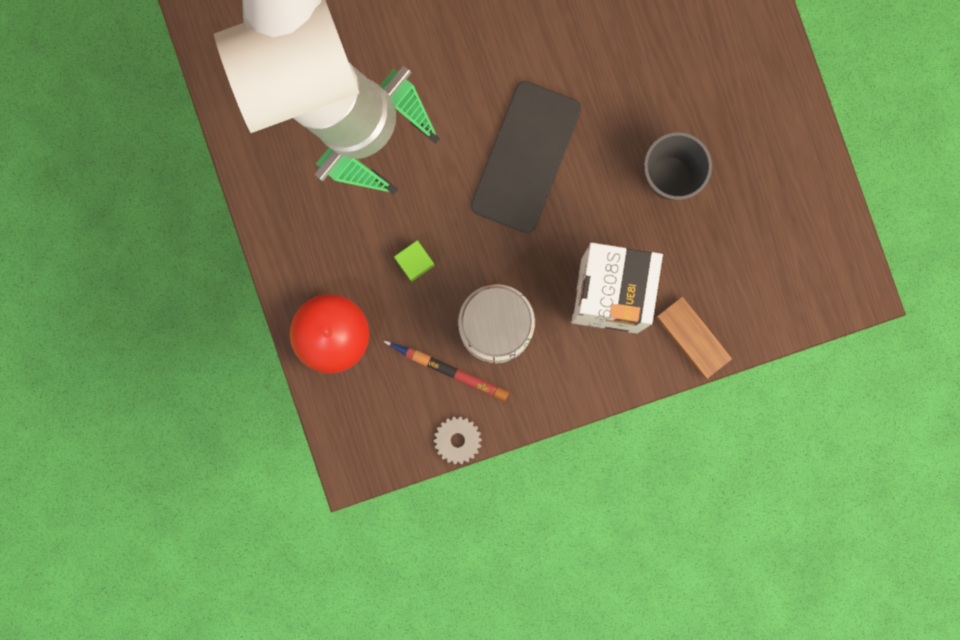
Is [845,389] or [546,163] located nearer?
[546,163]

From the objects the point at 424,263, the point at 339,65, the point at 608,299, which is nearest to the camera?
the point at 339,65

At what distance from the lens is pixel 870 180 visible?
2.973m

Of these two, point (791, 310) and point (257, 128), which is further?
point (791, 310)

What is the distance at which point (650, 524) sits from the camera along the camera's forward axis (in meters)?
2.948

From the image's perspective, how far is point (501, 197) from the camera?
232.9 cm

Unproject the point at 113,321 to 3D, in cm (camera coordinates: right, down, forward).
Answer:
(-50.0, 0.2, 296.4)

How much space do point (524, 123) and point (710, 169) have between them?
220 mm

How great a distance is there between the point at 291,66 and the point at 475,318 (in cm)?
46.8

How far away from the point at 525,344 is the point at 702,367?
0.208m

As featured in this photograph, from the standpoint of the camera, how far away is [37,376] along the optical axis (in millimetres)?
2960

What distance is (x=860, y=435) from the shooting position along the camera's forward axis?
2954mm

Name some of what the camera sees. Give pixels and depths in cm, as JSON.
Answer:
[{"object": "box", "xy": [617, 288], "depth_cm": 212.9}, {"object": "cube", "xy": [414, 261], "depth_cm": 230.3}]

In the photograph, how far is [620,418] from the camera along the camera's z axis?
9.698 ft

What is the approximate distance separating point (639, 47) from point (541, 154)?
0.520ft

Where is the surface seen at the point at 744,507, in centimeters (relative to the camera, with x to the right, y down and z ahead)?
(35.9, 25.5, 294.9)

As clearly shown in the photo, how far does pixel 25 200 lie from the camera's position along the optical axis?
2972mm

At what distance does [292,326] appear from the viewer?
2.276m
